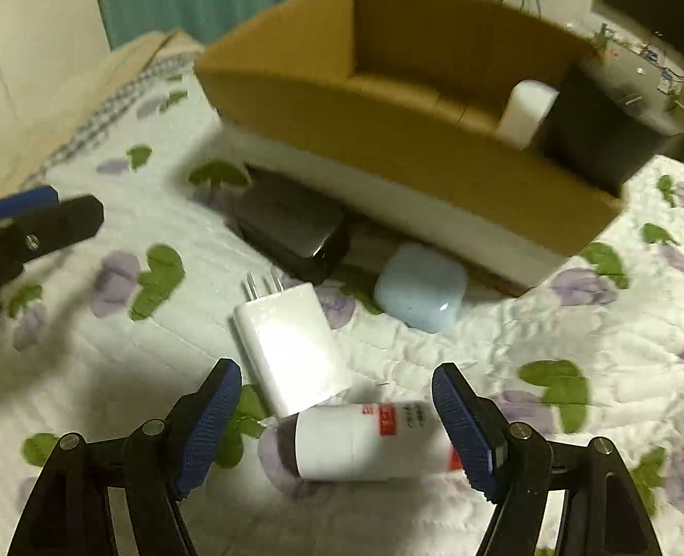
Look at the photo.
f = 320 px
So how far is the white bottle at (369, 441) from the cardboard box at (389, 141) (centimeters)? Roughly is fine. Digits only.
12
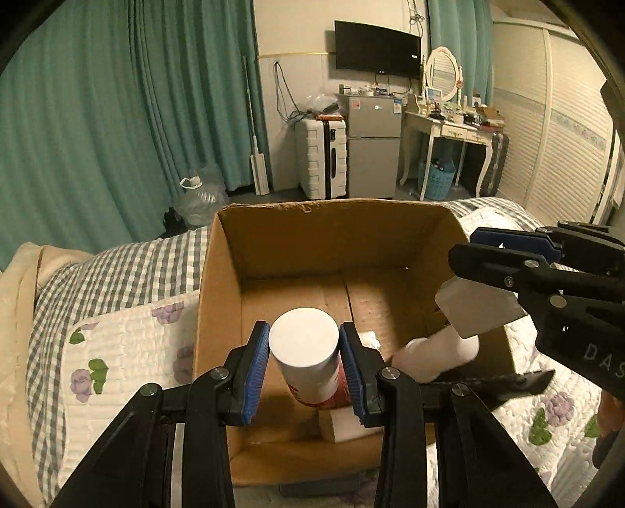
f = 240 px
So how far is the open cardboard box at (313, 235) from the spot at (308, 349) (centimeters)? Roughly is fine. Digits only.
13
